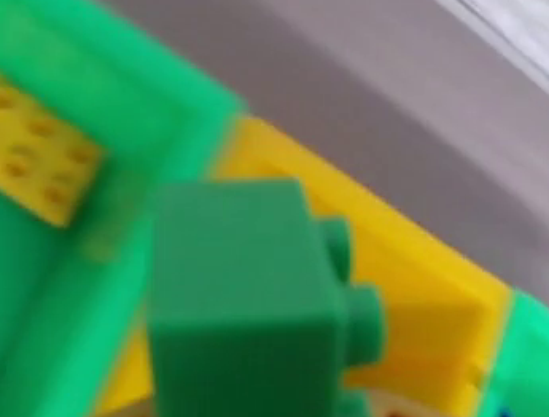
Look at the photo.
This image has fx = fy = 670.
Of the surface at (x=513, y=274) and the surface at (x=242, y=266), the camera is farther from the surface at (x=513, y=274).
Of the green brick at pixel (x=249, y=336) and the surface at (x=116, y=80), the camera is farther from the surface at (x=116, y=80).
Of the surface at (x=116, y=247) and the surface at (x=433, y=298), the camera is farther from the surface at (x=433, y=298).
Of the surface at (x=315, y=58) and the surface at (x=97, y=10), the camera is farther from the surface at (x=315, y=58).
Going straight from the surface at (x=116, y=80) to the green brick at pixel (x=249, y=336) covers 0.127 m.
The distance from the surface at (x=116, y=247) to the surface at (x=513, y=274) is 0.247 m.
